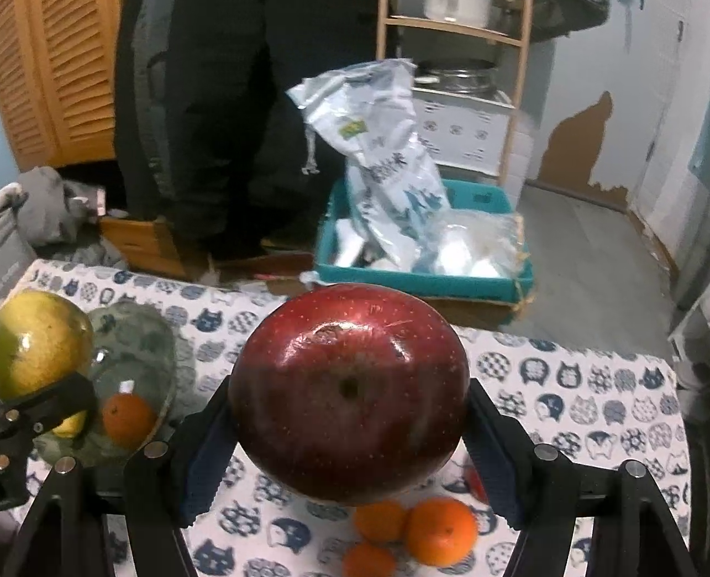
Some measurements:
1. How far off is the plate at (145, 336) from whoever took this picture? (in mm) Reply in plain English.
It's about 397 mm away.
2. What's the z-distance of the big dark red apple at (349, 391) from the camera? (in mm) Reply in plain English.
About 88 mm.
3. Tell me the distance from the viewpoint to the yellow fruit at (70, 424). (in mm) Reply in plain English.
About 269 mm.
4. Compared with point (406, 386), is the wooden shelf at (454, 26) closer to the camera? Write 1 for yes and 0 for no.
0
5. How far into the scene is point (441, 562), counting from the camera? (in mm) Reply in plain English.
The depth is 205 mm.
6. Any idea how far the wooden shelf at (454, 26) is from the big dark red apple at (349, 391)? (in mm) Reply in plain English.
Around 712 mm, point to point.
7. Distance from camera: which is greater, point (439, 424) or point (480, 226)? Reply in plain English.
point (480, 226)
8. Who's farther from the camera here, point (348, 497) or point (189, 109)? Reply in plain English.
The more distant is point (189, 109).
